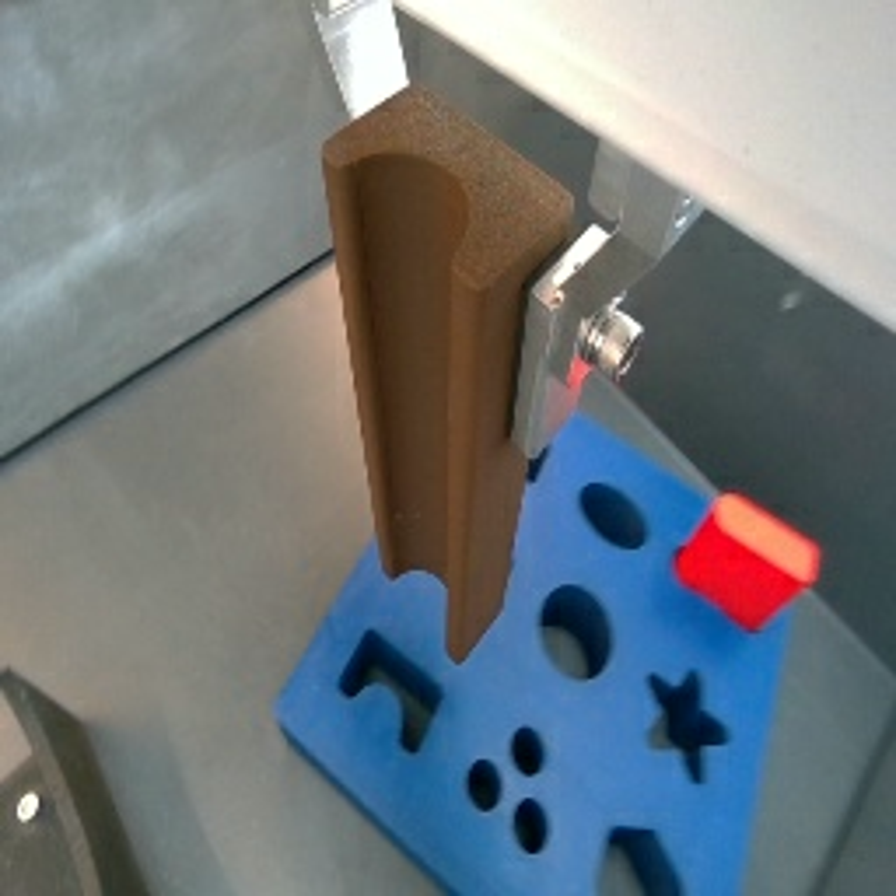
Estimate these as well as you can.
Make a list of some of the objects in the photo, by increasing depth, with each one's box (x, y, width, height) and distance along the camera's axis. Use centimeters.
red block: [676, 494, 143, 136]; 29.2 cm
blue shape sorting board: [276, 416, 512, 480]; 29.5 cm

